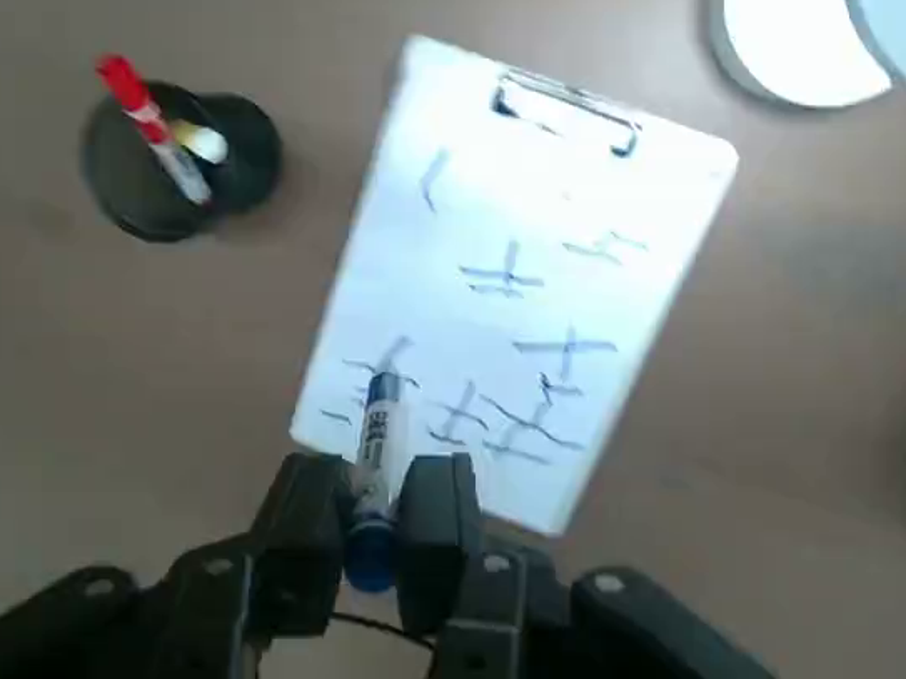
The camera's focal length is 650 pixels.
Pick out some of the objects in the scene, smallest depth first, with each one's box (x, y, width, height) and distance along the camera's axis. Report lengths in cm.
1. red marker: [97, 55, 115, 150]; 32.1 cm
2. white clipboard: [290, 37, 447, 499]; 44.4 cm

